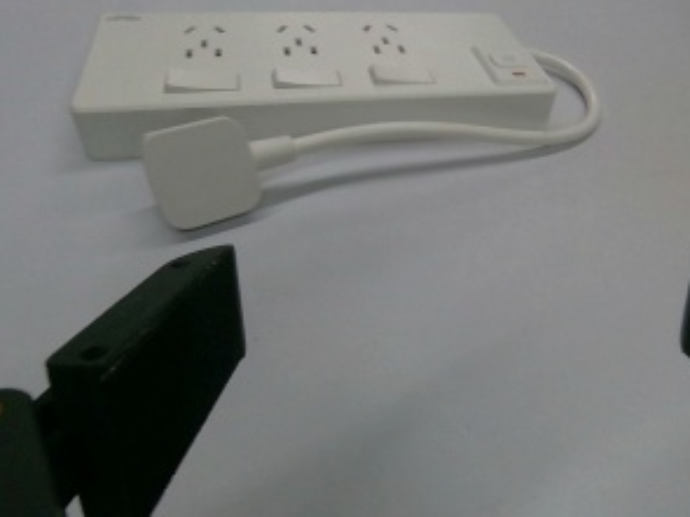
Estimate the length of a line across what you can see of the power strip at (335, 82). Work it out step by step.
True size: about 20.7 cm
Edges: (77, 87), (545, 79)
Apparent size = sqrt((545 - 77)^2 + (87 - 79)^2) = 468 px
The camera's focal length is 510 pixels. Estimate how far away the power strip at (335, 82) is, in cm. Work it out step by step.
Distance from the camera = focal length * true size / apparent size = 510 * 20.7 / 468 = 22.6 cm
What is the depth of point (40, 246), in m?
0.179
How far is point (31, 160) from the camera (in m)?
0.209
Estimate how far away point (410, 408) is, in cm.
15.3
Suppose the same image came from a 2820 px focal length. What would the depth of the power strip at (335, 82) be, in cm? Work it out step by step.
Distance from the camera = focal length * true size / apparent size = 2820 * 20.7 / 468 = 124.7 cm
